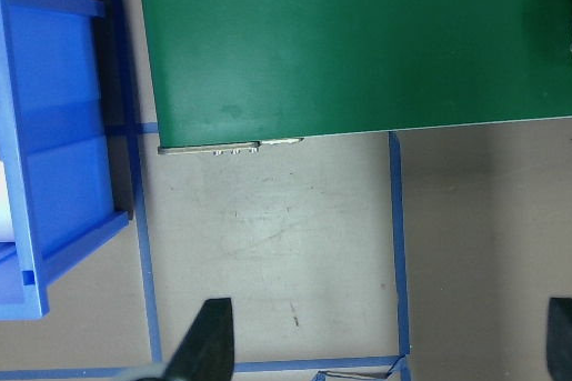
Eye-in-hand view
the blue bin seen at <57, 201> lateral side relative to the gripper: left
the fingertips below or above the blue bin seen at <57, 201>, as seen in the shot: below
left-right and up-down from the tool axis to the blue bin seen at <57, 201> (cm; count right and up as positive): -23.7, -2.7
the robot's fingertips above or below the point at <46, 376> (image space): above
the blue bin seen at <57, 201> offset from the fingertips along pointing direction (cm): 22.1
